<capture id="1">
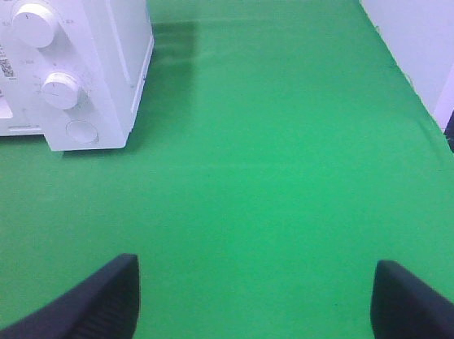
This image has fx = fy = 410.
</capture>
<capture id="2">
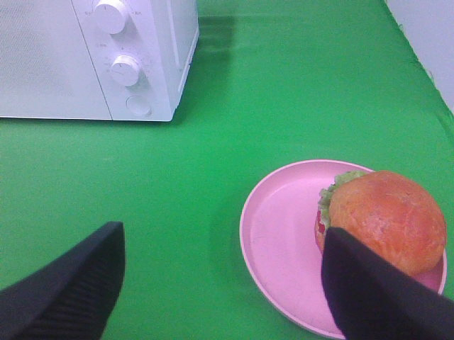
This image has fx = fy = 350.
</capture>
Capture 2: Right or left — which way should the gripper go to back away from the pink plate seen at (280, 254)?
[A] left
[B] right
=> [A]
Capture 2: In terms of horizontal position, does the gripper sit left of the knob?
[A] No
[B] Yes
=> [A]
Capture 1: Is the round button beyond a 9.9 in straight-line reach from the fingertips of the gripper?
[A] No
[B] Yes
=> [B]
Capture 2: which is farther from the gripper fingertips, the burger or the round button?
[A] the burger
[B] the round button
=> [B]
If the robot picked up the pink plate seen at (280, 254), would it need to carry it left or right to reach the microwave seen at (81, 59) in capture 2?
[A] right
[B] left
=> [B]
